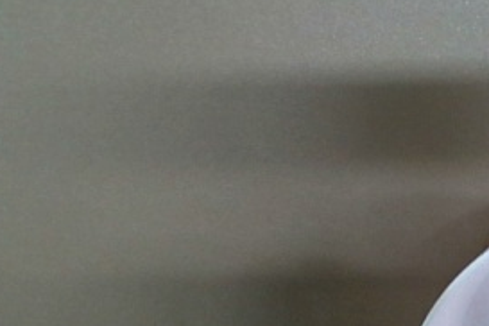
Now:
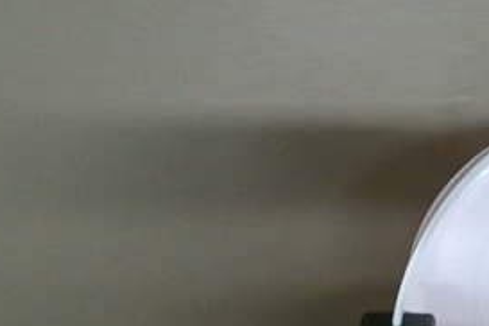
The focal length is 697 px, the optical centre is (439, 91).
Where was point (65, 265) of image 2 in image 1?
out of view
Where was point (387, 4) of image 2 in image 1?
out of view
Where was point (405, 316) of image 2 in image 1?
on the gripper
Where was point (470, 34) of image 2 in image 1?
out of view
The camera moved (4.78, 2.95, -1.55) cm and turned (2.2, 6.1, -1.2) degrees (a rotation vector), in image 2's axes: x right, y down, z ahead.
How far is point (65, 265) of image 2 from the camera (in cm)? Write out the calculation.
Same point in image 1: out of view, so can't triangulate
Depth by eye ≈ 24.1 cm
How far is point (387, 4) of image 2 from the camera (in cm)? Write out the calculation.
Same point in image 1: out of view, so can't triangulate
Depth by eye ≈ 24.7 cm
